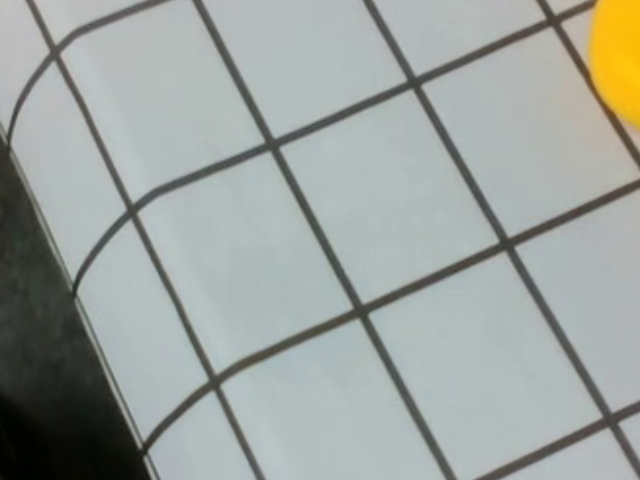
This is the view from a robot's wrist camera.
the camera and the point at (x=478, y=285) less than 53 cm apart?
Yes.
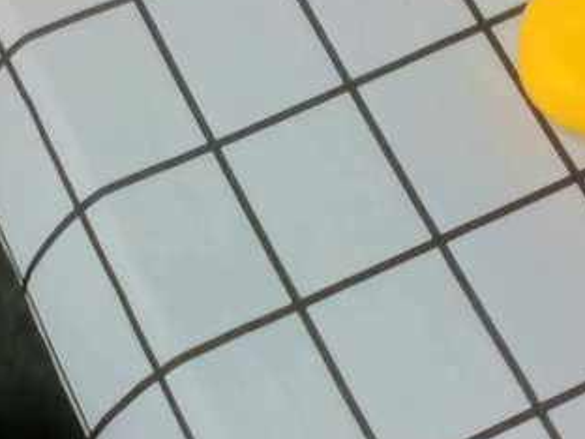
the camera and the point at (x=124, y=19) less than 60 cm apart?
Yes.
